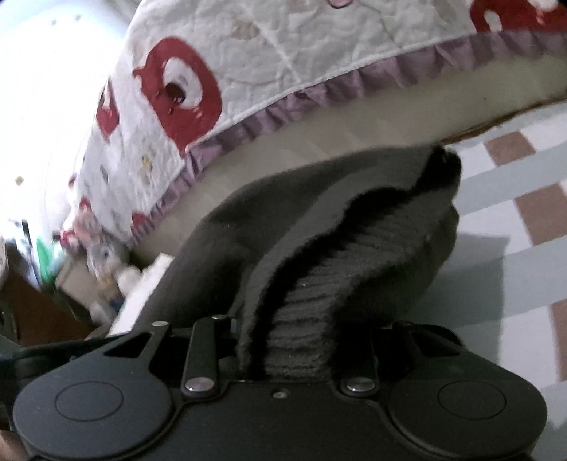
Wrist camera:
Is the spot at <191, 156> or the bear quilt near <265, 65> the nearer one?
bear quilt near <265, 65>
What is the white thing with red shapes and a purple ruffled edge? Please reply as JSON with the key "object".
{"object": "patterned fabric cover"}
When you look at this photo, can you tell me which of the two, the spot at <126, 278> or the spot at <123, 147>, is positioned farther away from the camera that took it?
spot at <126, 278>
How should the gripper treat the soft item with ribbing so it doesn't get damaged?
Hold it with a gentle but steady grip and avoid pulling hard on the ribbing so the fabric doesn't stretch.
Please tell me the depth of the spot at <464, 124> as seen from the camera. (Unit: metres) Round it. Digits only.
0.34
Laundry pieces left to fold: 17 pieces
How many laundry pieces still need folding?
There are 17 pieces left to fold.
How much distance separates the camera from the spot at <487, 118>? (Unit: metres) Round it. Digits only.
0.31
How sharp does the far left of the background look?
Quite blurry and out of focus
